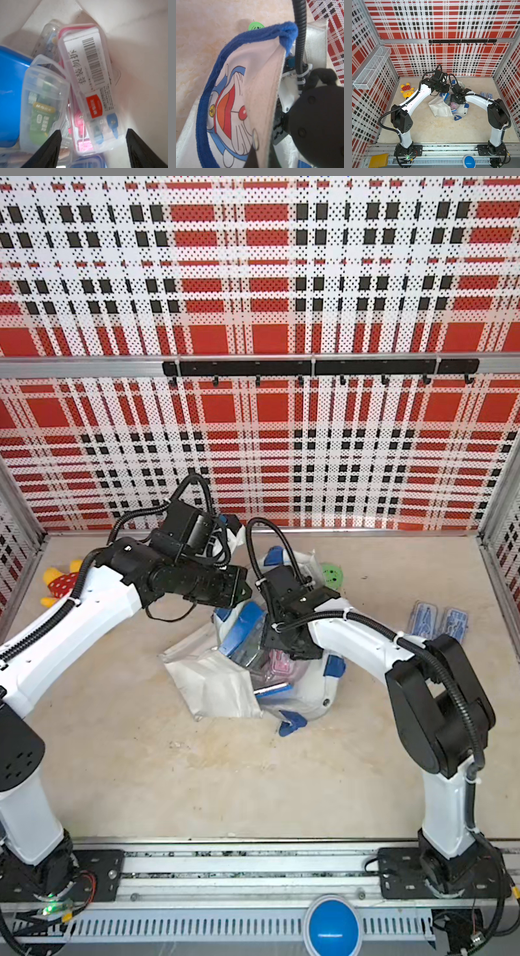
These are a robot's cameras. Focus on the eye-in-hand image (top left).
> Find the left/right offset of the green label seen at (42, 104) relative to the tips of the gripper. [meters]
left 0.058 m
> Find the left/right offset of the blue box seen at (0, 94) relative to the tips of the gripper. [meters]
left 0.110 m
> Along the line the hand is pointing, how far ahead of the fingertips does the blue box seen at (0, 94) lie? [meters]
0.032 m
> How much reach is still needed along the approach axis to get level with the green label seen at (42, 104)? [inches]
1.0 in
